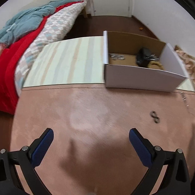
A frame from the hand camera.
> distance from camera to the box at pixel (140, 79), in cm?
15 cm
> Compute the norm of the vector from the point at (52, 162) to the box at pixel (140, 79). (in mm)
233 mm
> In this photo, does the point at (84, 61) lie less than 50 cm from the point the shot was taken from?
yes
